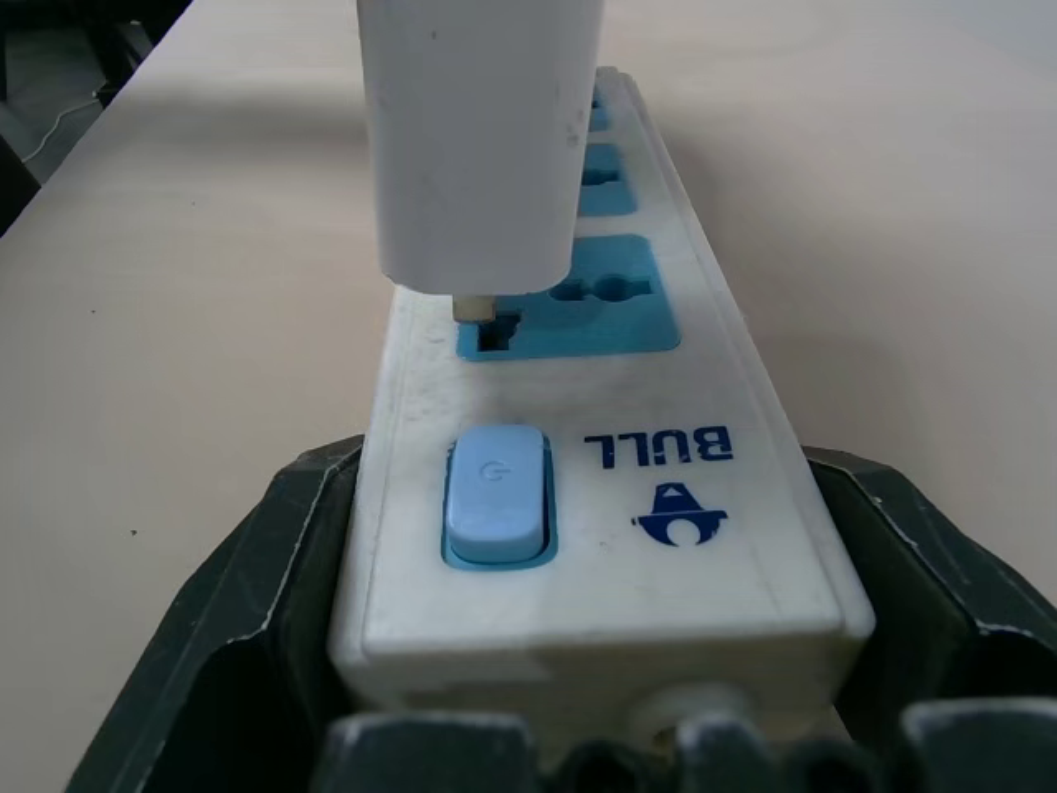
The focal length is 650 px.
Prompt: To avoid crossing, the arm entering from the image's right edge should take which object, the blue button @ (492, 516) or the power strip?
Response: the power strip

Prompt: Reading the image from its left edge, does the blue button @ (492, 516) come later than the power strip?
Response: no

